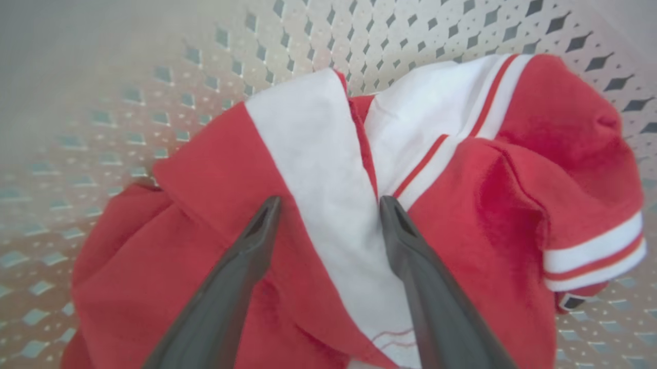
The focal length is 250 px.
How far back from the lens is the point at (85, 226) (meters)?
roughly 0.111 m
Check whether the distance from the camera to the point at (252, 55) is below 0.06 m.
no
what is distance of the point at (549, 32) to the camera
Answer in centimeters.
roughly 11.6 cm
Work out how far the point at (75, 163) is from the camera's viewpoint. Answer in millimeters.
roughly 92 mm
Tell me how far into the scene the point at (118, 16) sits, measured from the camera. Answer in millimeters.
roughly 71 mm
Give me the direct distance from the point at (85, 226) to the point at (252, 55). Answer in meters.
roughly 0.113 m
